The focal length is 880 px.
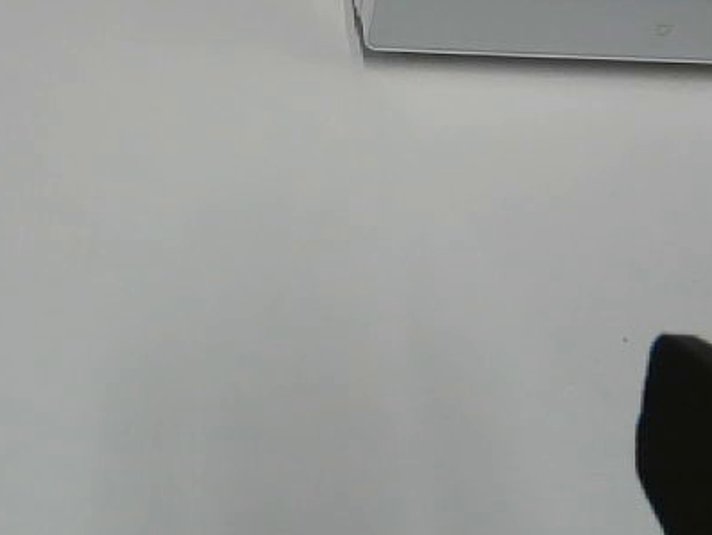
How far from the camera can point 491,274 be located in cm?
43.7

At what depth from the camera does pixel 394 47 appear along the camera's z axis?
1.662 feet

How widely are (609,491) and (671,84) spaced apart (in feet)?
0.874

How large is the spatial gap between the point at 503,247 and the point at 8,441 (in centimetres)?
24.5

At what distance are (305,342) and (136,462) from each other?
0.293ft

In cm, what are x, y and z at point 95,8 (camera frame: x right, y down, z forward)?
(-16.0, -15.9, 52.3)

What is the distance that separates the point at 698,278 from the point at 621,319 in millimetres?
52

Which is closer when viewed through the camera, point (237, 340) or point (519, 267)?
point (237, 340)

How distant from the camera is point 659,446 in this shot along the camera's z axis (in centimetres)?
12.4

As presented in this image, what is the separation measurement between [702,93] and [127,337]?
363mm

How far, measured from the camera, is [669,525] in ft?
0.403

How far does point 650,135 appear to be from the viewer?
0.508 m

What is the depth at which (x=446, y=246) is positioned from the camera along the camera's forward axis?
0.444m

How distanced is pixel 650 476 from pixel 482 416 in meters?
0.267

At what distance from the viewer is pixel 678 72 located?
0.543 m

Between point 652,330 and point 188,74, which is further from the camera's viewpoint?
point 188,74

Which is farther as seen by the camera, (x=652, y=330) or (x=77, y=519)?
(x=652, y=330)

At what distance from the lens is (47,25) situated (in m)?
0.508

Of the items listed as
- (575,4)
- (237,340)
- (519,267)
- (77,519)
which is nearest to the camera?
(77,519)

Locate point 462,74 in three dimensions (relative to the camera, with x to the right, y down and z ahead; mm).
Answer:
(63, -115, 521)

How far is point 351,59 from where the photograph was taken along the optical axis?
1.709 feet

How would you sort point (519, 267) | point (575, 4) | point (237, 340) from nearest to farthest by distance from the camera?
point (237, 340), point (519, 267), point (575, 4)

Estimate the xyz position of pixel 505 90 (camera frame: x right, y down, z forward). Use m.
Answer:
(0.087, -0.104, 0.518)
